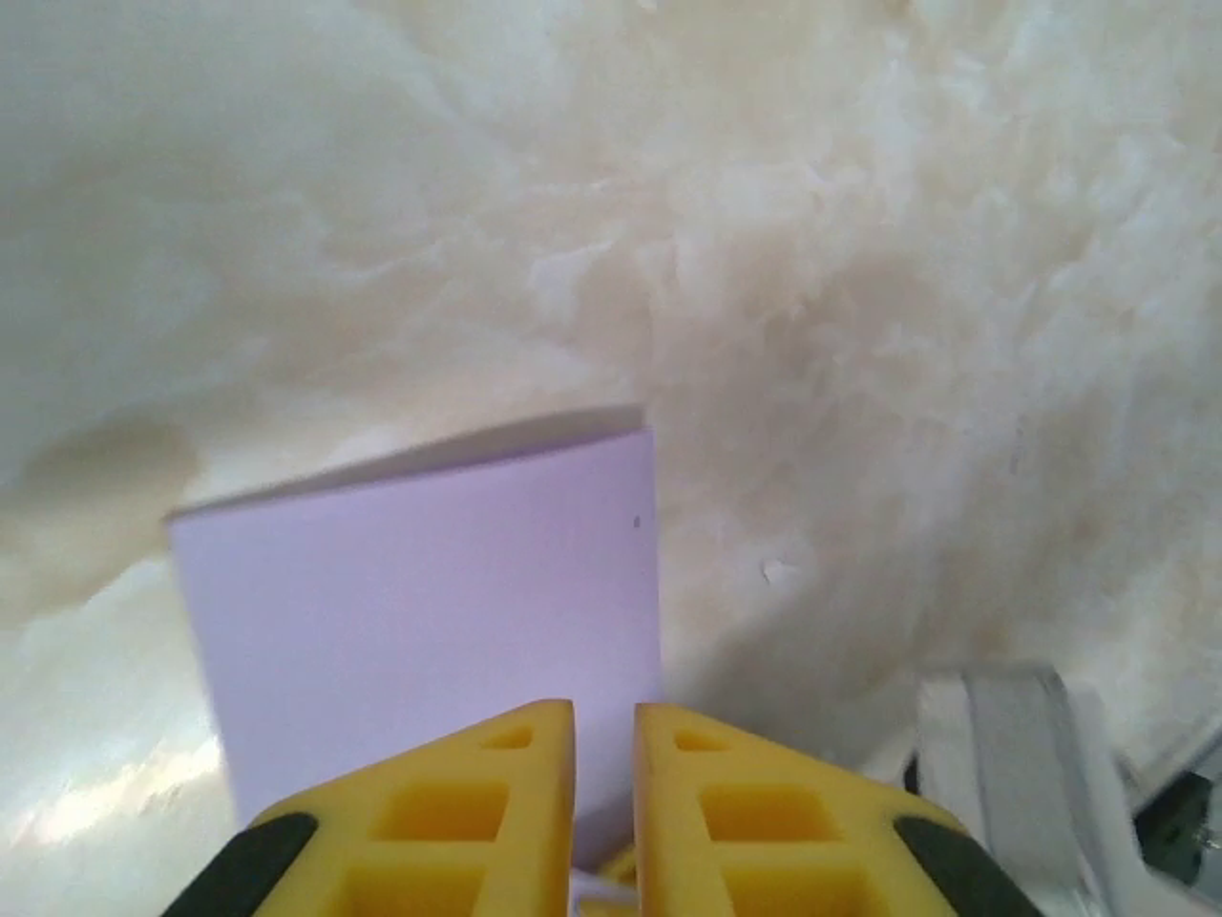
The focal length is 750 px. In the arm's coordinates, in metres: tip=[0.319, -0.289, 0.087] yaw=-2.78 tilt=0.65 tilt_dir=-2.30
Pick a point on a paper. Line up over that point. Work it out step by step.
Paper: at (379, 616)
Where the gripper would land: (408, 581)
Error right in the image: about -0.007 m
Error up in the image: about -0.006 m
Image right, in the arm's axes = (cos(yaw), sin(yaw)) = (cos(-2.78), sin(-2.78)) = (-0.935, -0.354)
Image up, in the arm's axes = (-sin(yaw), cos(yaw)) = (0.354, -0.935)
Move = error right * image right + error up * image up = -0.007 * (-0.935, -0.354) + (-0.006) * (0.354, -0.935) = (0.004, 0.008) m
New position = tip + move = (0.319, -0.289) + (0.004, 0.008) = (0.323, -0.281) m
Distance to move = sqrt(0.004^2 + 0.008^2) = 0.009 m
Lined up before moving (within 0.02 m)? 0.009 < 0.02, so yes
